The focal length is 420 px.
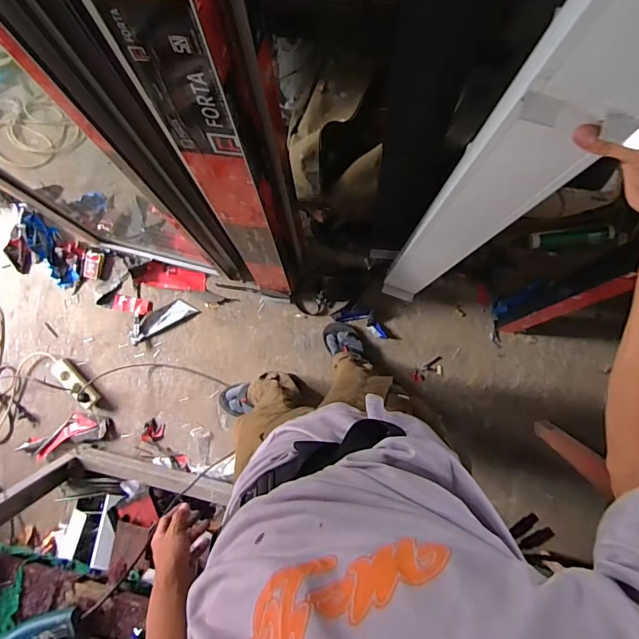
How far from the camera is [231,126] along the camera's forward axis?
0.52 metres

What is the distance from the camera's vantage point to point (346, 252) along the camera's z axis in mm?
1378

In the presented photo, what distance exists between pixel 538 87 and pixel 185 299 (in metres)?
1.22

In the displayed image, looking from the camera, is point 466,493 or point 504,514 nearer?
point 466,493

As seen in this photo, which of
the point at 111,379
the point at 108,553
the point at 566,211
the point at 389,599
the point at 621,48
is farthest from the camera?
the point at 111,379

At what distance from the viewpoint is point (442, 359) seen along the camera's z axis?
137.7 centimetres

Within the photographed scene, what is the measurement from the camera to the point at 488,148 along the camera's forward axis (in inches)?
17.51

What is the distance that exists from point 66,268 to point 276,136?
107.6cm

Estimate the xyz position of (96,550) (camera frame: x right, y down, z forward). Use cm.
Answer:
(-68.3, 69.9, 129.7)

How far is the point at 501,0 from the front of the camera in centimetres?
43.6

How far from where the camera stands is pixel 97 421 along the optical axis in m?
1.43

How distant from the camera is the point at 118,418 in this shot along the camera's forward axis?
1.43 m

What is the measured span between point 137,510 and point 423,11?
1425 millimetres

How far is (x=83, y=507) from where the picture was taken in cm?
134.1

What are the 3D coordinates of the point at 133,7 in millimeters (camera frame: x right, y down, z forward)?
(-174, -292, 361)

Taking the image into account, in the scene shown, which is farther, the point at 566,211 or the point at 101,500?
the point at 101,500

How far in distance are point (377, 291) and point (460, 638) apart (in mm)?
1170

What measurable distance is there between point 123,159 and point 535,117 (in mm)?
558

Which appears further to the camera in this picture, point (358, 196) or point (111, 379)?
point (111, 379)

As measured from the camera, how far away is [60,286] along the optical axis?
54.72 inches

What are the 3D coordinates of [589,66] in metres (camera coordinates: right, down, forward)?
(0.202, -0.191, 0.309)

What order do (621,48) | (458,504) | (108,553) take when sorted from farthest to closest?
1. (108,553)
2. (458,504)
3. (621,48)

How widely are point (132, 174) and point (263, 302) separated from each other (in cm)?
75.1
